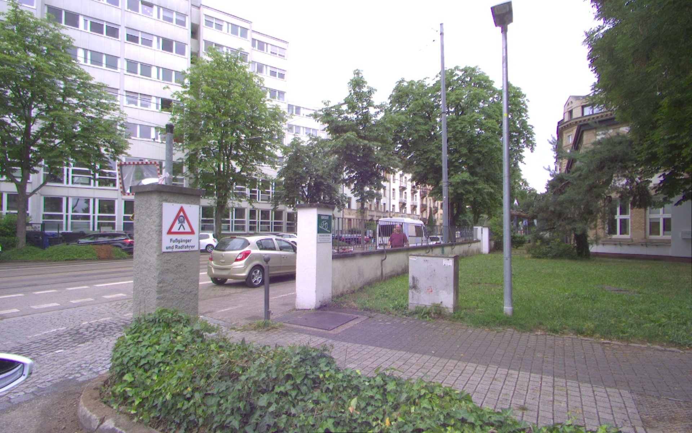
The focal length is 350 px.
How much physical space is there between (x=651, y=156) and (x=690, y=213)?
20.0 ft

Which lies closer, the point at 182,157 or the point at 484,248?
the point at 484,248

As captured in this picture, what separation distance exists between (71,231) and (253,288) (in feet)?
92.8

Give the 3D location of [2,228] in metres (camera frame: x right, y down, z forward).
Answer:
(-21.41, 0.32, 22.02)

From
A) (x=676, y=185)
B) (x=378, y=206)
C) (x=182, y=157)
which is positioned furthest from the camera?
(x=378, y=206)

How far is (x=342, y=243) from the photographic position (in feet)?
25.1

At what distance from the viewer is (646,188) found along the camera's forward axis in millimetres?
16197

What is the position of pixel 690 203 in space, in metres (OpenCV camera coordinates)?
(15.80, -0.87, 16.24)

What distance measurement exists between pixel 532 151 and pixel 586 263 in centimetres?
1961

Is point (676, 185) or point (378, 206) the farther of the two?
point (378, 206)

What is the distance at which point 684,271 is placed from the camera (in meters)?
12.2

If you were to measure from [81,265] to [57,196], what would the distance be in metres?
19.1

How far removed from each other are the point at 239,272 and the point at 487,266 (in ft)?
28.2

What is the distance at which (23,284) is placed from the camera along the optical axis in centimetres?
1012

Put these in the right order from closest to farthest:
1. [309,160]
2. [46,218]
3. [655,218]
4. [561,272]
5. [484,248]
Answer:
[561,272], [655,218], [484,248], [46,218], [309,160]

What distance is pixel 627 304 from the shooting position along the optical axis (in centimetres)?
647

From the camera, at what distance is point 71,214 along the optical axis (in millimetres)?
29723

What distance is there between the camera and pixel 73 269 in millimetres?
13729

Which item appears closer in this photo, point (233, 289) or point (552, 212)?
point (233, 289)

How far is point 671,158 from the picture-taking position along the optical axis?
12.3 metres

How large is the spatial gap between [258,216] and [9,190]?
22.9 metres

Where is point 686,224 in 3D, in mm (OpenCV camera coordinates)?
(15725, 49, 16354)

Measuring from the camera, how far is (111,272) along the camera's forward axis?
13.2 m
